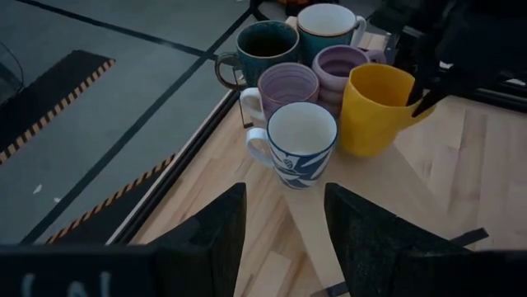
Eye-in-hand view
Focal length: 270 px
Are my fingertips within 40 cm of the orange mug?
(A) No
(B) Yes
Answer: B
